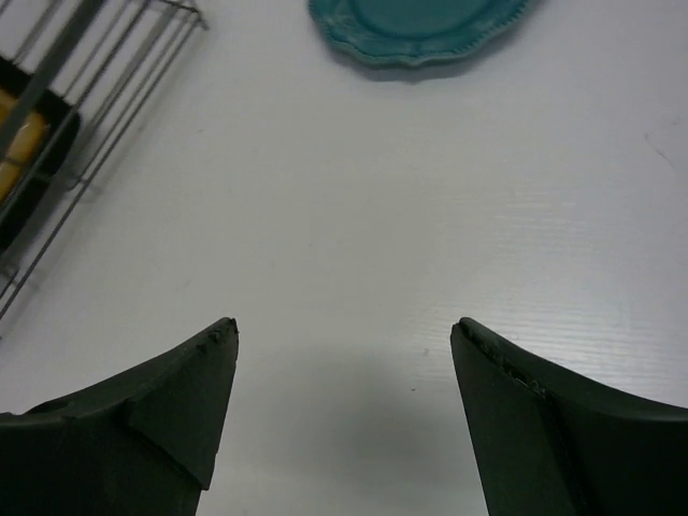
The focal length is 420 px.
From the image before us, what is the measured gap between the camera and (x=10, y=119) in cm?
28.7

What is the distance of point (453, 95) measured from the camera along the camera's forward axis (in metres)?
0.318

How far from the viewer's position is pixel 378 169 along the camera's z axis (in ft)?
1.052

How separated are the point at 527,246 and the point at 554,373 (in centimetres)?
20.1

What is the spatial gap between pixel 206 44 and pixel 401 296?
313mm

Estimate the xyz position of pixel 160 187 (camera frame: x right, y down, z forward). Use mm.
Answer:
(-170, -66, 378)

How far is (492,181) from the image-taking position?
0.961 ft

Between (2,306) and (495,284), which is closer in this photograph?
(495,284)

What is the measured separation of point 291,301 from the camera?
314mm

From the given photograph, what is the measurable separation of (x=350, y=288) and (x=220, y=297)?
0.350ft

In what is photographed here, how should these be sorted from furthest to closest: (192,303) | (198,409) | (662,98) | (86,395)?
(192,303) > (662,98) > (198,409) > (86,395)

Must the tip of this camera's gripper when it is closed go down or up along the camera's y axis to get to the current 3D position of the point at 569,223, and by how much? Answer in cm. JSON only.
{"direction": "up", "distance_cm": 4.8}

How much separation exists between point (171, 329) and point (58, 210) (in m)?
0.185

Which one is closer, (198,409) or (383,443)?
(198,409)

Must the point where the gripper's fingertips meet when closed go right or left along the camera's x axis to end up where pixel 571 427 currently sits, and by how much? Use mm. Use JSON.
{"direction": "right", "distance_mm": 39}

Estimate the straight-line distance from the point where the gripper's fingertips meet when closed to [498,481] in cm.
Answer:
6.7

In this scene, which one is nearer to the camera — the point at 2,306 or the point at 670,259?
the point at 670,259

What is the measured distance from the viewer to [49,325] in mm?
376

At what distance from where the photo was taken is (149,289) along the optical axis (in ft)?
1.162

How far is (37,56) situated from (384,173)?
43.9 centimetres

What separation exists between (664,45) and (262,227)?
0.310 m

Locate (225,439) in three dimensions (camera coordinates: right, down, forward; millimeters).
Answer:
(-89, 128, 303)

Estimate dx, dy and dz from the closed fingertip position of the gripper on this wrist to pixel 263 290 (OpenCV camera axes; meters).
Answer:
(-0.063, 0.000, 0.175)

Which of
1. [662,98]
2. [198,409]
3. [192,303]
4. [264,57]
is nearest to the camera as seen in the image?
[198,409]

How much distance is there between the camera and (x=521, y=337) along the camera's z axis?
0.263 m

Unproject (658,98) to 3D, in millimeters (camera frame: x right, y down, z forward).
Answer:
(203, -107, 274)

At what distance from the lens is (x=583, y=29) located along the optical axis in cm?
30.1
